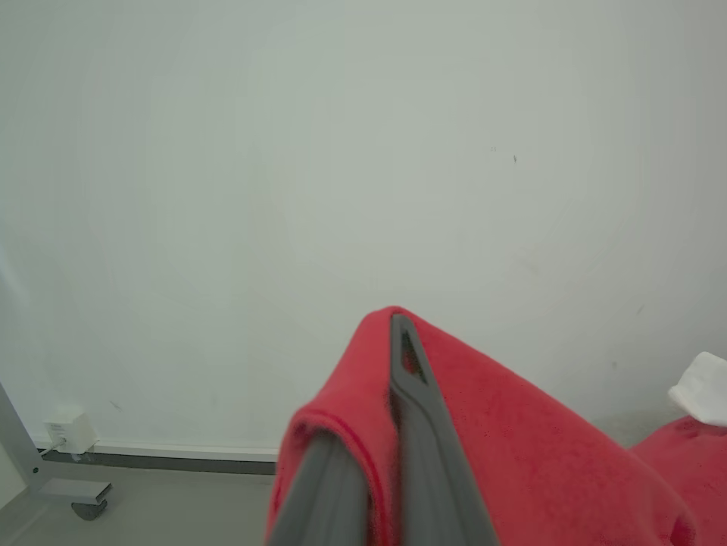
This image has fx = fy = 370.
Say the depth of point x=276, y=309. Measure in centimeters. 67.4 centimeters.
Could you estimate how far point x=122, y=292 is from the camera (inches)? 29.4 inches.
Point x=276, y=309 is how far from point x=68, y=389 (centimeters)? 60.2 centimeters.
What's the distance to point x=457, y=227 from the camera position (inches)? 22.0 inches.
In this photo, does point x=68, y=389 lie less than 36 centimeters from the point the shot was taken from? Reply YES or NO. NO.
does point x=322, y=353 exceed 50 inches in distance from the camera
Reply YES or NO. NO.
